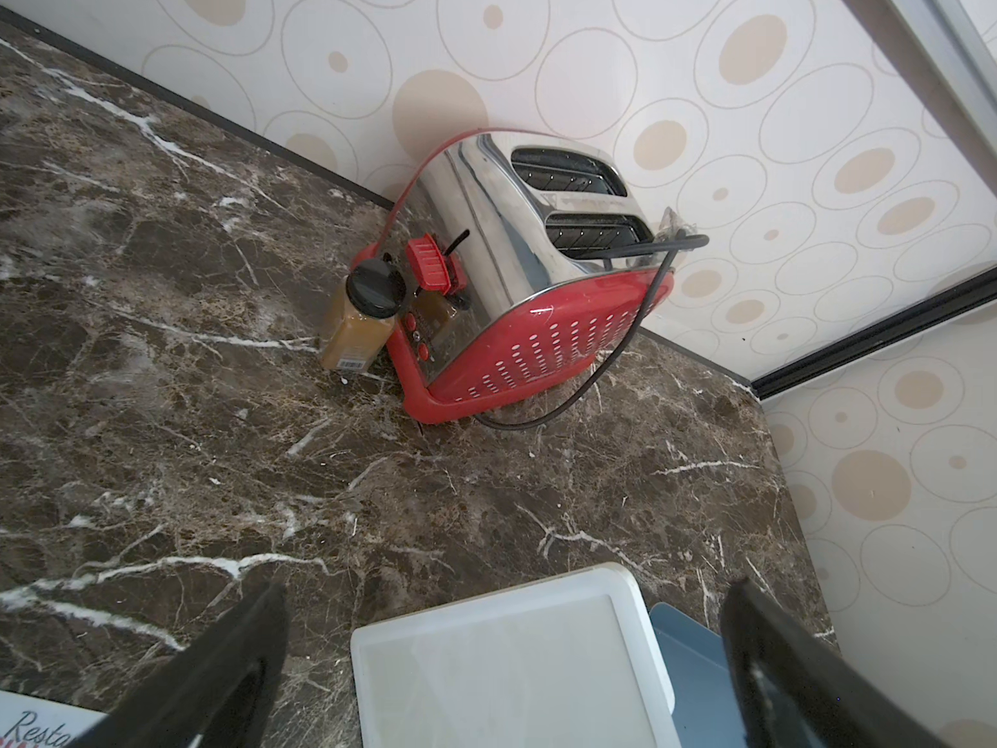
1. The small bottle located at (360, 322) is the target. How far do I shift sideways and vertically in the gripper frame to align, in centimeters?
Aligning the claw with the small bottle located at (360, 322) in the gripper's frame takes 10.8 centimeters left and 3.5 centimeters down.
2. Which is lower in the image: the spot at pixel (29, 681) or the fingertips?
In the image, the spot at pixel (29, 681) appears lower than the fingertips.
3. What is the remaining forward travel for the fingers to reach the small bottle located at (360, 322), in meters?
0.242 meters more.
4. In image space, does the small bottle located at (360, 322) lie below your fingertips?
No.
